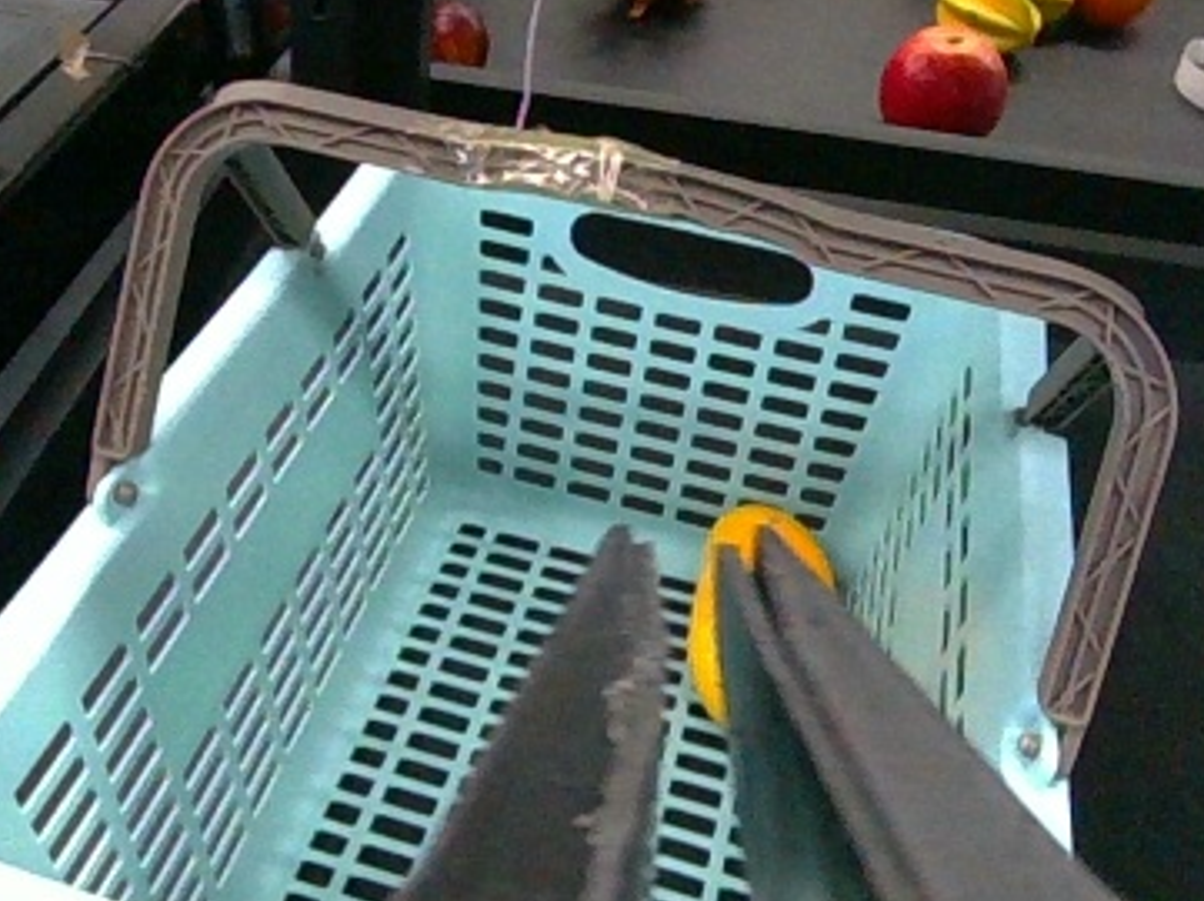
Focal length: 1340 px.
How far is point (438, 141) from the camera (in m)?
0.361
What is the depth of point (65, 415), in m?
0.623
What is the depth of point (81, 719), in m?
0.381
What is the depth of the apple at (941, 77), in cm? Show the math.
Actual size ≈ 9.5 cm
Opposite edges: (885, 69), (1010, 88)
Size in the image = √((1010 − 885)² + (88 − 69)²) = 126 px
Depth = focal length × actual size ÷ size in the image = 1340 × 9.5 ÷ 126 = 101.0 cm
